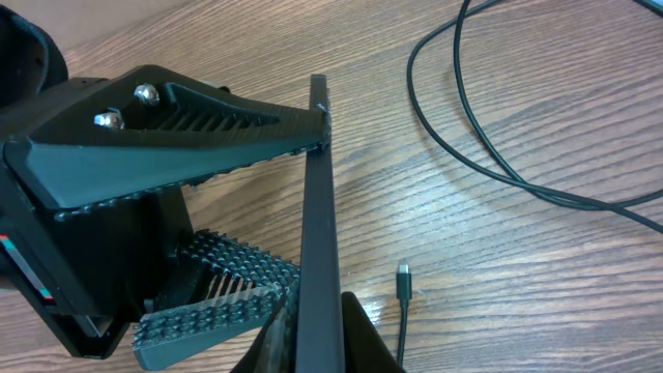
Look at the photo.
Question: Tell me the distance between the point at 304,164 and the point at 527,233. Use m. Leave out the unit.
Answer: 0.198

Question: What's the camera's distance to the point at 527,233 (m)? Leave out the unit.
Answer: 0.259

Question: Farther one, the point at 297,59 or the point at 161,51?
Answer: point at 161,51

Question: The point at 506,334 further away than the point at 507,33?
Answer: no

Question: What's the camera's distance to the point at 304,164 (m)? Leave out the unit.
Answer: 0.323

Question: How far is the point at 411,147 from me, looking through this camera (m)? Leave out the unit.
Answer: 0.300

